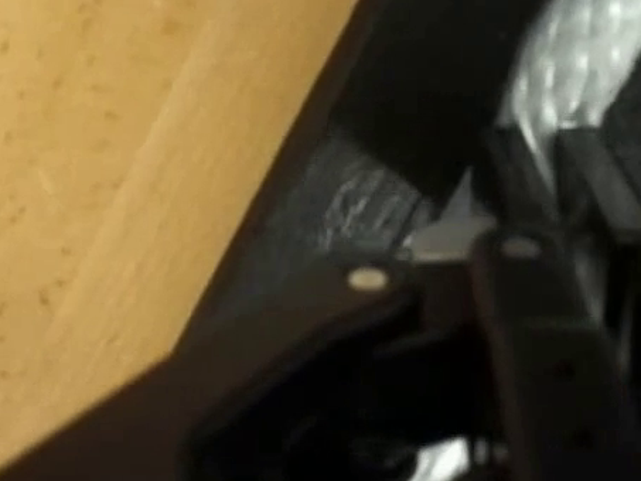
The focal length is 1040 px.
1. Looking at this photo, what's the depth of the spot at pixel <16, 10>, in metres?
Approximately 0.230m.
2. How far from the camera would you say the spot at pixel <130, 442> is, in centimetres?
Approximately 9.3cm.
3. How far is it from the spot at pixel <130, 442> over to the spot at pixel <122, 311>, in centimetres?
Approximately 17.5cm.
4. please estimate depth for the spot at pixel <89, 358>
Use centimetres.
Approximately 26.8cm.
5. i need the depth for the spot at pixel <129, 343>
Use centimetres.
Approximately 26.9cm.
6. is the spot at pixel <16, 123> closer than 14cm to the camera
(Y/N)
N.
